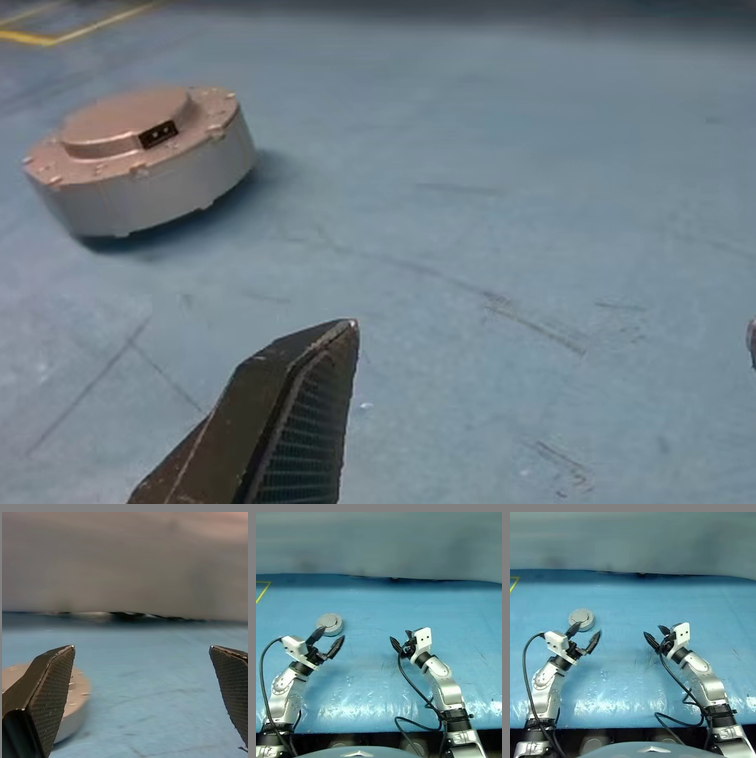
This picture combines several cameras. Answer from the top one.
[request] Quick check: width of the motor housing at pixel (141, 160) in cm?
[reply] 8.9 cm.
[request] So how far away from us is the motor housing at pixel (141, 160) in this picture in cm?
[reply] 27.5 cm.
